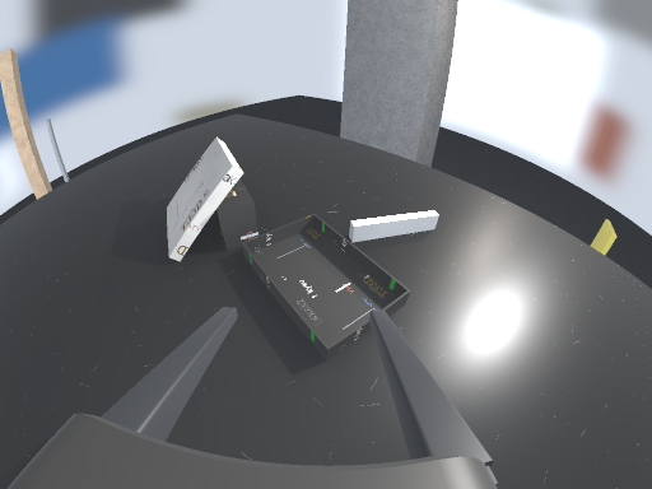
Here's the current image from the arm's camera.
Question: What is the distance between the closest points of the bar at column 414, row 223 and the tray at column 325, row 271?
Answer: 17 millimetres.

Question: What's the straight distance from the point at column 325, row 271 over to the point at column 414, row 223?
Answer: 120 millimetres.

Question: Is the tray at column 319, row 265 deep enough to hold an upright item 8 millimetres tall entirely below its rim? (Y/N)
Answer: Y.

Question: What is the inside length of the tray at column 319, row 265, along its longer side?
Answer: 130 millimetres.

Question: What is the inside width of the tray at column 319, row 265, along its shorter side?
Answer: 81 millimetres.

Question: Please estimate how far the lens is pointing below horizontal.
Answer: 40°.

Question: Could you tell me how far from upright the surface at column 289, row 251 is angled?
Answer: 90°.

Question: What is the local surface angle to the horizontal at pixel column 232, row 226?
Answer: 90°.

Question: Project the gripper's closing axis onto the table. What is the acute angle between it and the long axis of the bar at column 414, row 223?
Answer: 16°.

